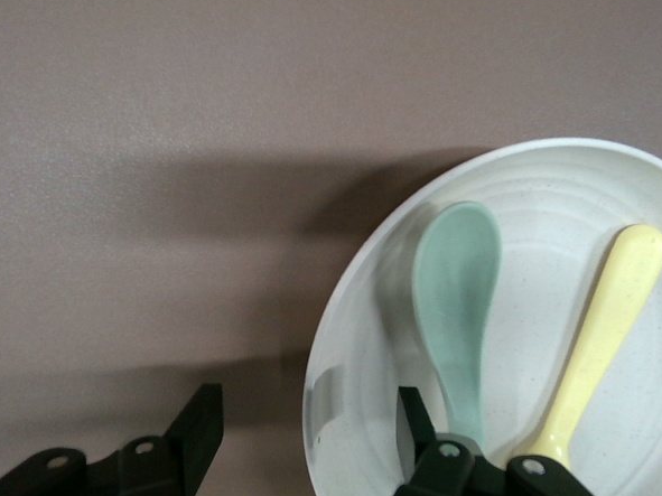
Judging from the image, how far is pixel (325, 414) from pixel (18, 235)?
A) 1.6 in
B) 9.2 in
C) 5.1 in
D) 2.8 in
C) 5.1 in
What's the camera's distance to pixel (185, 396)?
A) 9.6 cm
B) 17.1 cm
B) 17.1 cm
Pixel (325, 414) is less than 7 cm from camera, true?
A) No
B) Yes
A) No
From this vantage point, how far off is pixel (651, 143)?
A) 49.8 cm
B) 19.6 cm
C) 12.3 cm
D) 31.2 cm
B) 19.6 cm
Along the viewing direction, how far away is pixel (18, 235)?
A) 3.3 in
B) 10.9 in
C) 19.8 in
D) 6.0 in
D) 6.0 in
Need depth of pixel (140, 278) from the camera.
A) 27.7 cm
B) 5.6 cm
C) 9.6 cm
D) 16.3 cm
D) 16.3 cm
